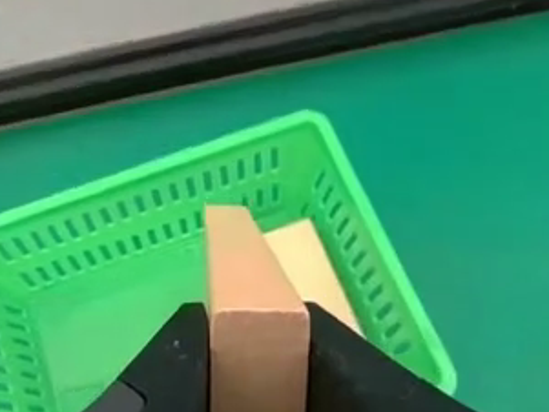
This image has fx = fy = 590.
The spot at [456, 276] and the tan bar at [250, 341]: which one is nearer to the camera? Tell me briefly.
The tan bar at [250, 341] is closer to the camera.
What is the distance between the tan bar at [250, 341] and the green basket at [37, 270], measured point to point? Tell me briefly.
About 18.3 centimeters.
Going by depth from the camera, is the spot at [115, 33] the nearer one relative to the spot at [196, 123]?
No
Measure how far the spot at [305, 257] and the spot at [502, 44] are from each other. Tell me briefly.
Looks like 16.6 centimeters.
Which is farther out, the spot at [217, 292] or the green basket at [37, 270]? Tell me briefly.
The green basket at [37, 270].
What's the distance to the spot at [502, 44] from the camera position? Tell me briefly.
That's 31.6 centimeters.
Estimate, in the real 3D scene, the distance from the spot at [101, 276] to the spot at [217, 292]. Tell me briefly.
The distance is about 17.9 centimeters.
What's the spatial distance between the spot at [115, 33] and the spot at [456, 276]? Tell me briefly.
Best guess: 125.6 centimeters.
